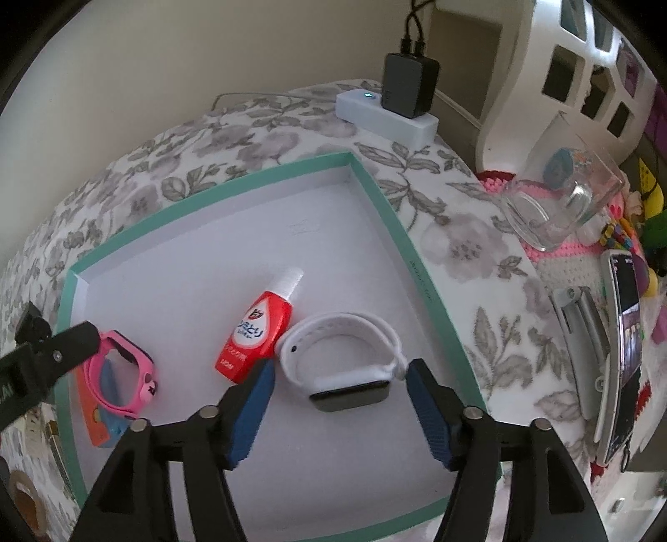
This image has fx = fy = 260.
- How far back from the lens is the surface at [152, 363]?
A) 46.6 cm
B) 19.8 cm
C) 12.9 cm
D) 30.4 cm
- C
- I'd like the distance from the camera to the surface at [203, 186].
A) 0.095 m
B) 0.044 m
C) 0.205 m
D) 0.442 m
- C
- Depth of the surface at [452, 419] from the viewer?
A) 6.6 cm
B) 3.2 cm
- A
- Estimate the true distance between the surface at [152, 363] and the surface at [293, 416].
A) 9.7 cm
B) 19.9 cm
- A
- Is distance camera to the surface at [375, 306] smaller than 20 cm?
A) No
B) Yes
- B
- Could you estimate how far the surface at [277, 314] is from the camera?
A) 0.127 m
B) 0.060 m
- A
